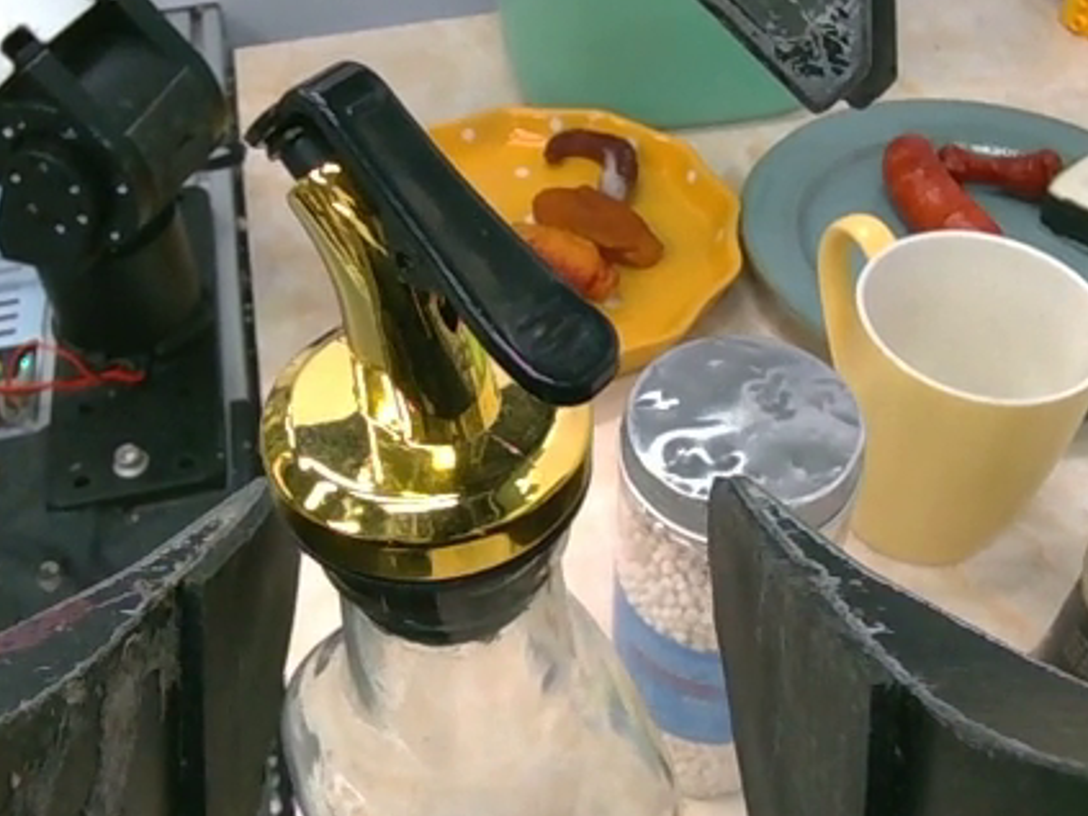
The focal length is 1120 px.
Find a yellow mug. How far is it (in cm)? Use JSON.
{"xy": [968, 320], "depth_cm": 39.6}
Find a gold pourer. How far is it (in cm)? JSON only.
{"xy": [430, 420], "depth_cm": 10.8}
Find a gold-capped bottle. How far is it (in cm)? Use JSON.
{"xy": [482, 783], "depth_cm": 14.5}
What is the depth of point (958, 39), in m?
0.68
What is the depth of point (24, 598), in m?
0.40
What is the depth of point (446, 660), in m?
0.13
